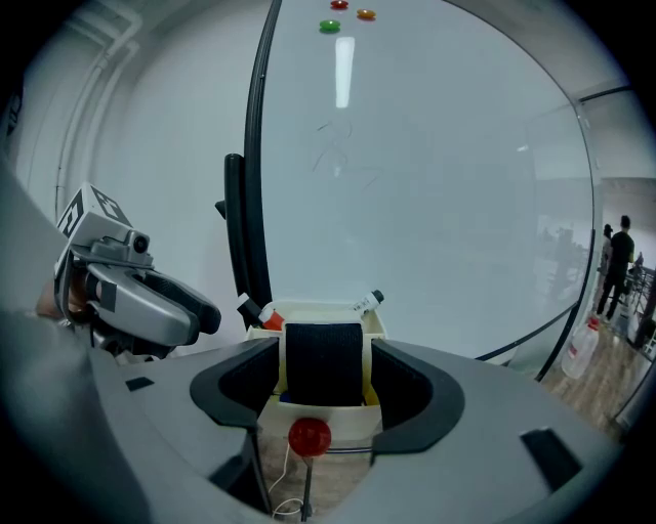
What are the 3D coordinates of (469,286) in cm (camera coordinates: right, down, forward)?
(18.8, 3.1, 15.9)

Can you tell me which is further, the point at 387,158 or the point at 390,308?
the point at 390,308

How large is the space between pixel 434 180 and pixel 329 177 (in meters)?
0.112

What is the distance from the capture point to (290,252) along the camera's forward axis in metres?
0.159

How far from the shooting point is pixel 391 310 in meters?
0.169

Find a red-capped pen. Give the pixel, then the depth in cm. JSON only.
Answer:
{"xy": [272, 321], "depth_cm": 12.7}

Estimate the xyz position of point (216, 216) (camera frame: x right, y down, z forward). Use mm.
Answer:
(-133, -56, 161)

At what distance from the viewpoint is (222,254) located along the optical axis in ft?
0.566

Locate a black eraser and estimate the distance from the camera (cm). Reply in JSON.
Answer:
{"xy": [323, 362], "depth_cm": 9.4}

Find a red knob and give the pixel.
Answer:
(309, 437)

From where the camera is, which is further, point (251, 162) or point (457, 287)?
point (457, 287)

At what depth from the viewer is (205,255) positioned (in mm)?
174

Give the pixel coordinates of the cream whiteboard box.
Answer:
[327, 411]

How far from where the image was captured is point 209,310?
0.110 metres

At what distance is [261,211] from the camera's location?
5.92 inches

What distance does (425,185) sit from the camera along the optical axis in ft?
0.447

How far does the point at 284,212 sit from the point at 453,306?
0.778ft

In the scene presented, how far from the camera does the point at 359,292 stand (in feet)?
0.545

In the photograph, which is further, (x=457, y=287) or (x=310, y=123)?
(x=457, y=287)

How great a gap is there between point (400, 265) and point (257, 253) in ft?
0.504

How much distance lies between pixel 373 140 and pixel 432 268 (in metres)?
0.151
